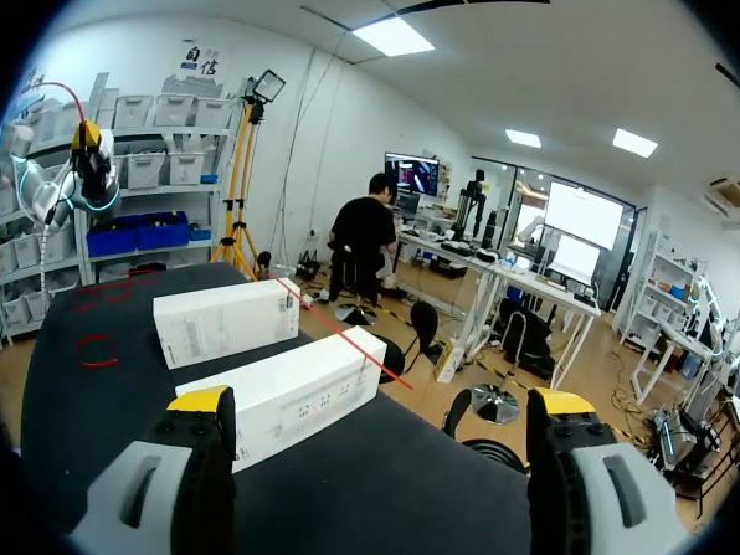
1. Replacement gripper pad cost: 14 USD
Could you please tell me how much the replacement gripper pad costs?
14 USD
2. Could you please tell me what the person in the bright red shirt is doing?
The person's shirt is actually black, and they are standing by a desk, facing away from the camera.
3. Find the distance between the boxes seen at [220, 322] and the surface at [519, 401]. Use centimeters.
180.9
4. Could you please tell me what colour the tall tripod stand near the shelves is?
Yellow-orange
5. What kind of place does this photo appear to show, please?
It appears to be an indoor workshop or robotics lab with desks, screens and storage shelves.
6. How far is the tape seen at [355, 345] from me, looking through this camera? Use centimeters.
34.3
